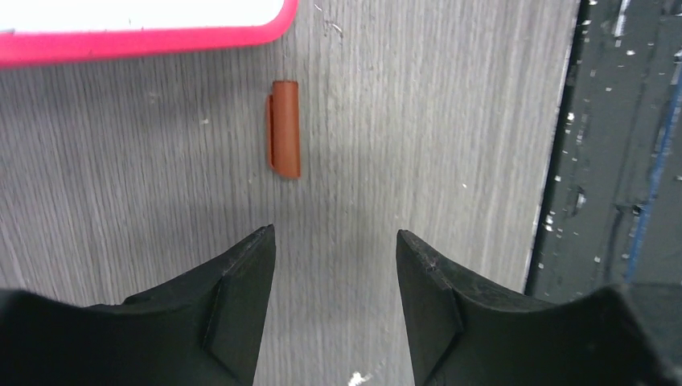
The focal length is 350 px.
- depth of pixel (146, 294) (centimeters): 7.9
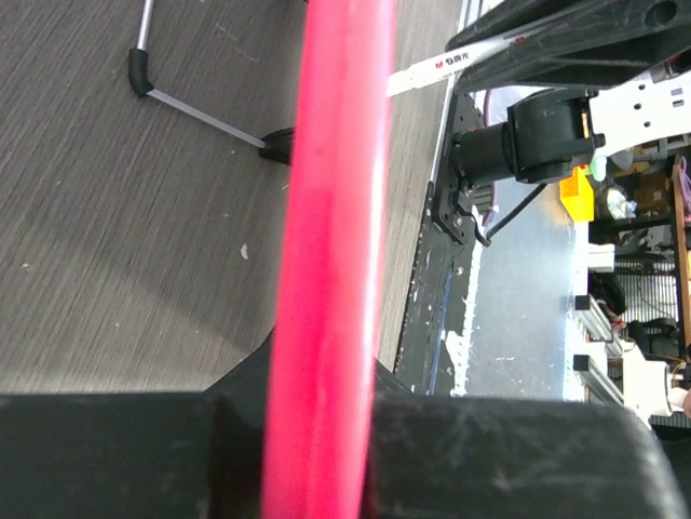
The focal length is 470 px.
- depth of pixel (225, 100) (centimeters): 31.2
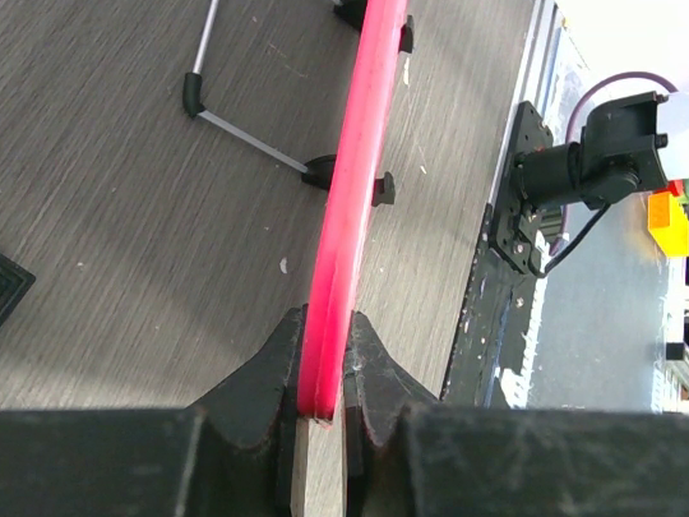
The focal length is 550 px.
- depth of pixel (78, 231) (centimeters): 27.7
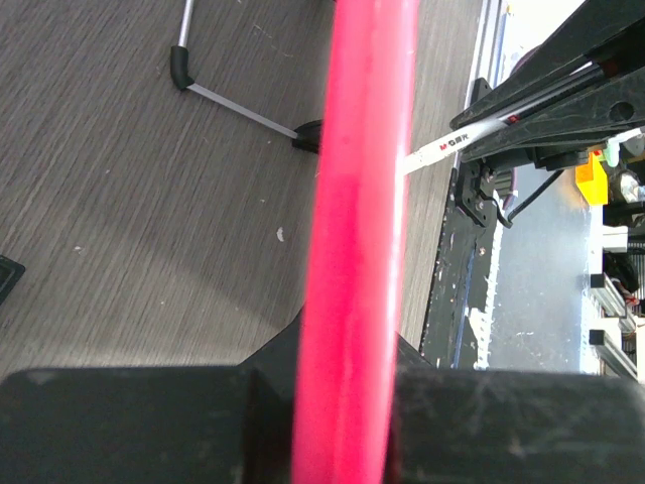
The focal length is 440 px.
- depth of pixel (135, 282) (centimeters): 24.5
